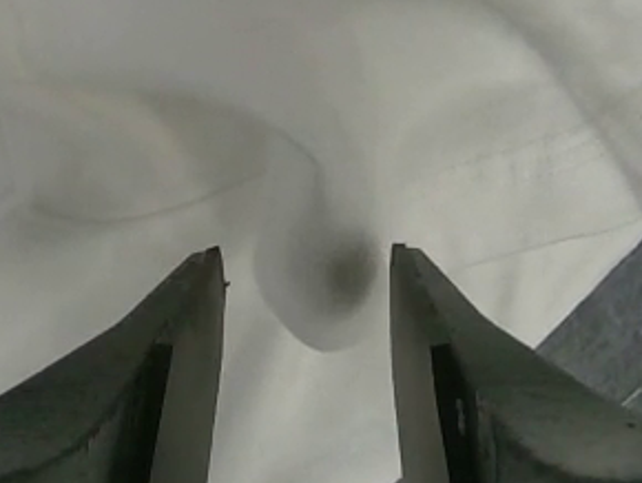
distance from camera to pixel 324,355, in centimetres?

around 19.4 centimetres

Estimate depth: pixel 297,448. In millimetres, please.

around 196 millimetres

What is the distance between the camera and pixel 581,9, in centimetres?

around 20.1 centimetres

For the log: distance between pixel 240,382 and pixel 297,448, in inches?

around 0.8 inches

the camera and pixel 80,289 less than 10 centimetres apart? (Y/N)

N

